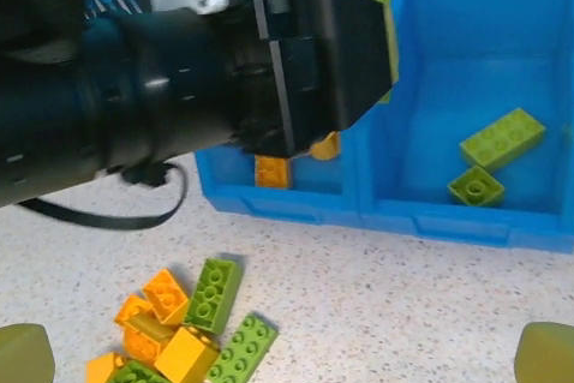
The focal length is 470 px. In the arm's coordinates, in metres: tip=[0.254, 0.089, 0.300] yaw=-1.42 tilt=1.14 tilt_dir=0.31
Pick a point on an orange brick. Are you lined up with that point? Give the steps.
Orange brick: at (101, 369)
Where the gripper would land if lowered vertically: below the picture
Offset right in the picture ≈ -0.258 m
Offset up in the picture ≈ 0.083 m
Picture right, in the arm's axes = (cos(yaw), sin(yaw)) = (cos(-1.42), sin(-1.42)) = (0.150, -0.989)
Picture up, in the arm's axes = (-sin(yaw), cos(yaw)) = (0.989, 0.150)
Move = offset right * picture right + offset up * picture up = -0.258 * (0.150, -0.989) + 0.083 * (0.989, 0.150) = (0.043, 0.268) m
Target = tip + move = (0.254, 0.089) + (0.043, 0.268) = (0.297, 0.357) m
Length of the move = sqrt(0.043^2 + 0.268^2) = 0.271 m
Lined up (within 0.02 m)? 0.271 >= 0.02, so no
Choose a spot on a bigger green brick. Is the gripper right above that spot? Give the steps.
Bigger green brick: at (216, 291)
Where the gripper would land if lowered vertically: below the picture
Offset right in the picture ≈ -0.157 m
Offset up in the picture ≈ 0.144 m
Picture right, in the arm's axes = (cos(yaw), sin(yaw)) = (cos(-1.42), sin(-1.42)) = (0.150, -0.989)
Picture up, in the arm's axes = (-sin(yaw), cos(yaw)) = (0.989, 0.150)
Move = offset right * picture right + offset up * picture up = -0.157 * (0.150, -0.989) + 0.144 * (0.989, 0.150) = (0.119, 0.177) m
Target = tip + move = (0.254, 0.089) + (0.119, 0.177) = (0.373, 0.266) m
Length of the move = sqrt(0.119^2 + 0.177^2) = 0.213 m
Lined up (within 0.02 m)? 0.213 >= 0.02, so no
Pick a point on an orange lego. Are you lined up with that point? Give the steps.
Orange lego: at (186, 359)
Where the gripper would land if lowered vertically: below the picture
Offset right in the picture ≈ -0.174 m
Offset up in the picture ≈ 0.083 m
Picture right, in the arm's axes = (cos(yaw), sin(yaw)) = (cos(-1.42), sin(-1.42)) = (0.150, -0.989)
Picture up, in the arm's axes = (-sin(yaw), cos(yaw)) = (0.989, 0.150)
Move = offset right * picture right + offset up * picture up = -0.174 * (0.150, -0.989) + 0.083 * (0.989, 0.150) = (0.056, 0.185) m
Target = tip + move = (0.254, 0.089) + (0.056, 0.185) = (0.310, 0.274) m
Length of the move = sqrt(0.056^2 + 0.185^2) = 0.193 m
Lined up (within 0.02 m)? 0.193 >= 0.02, so no
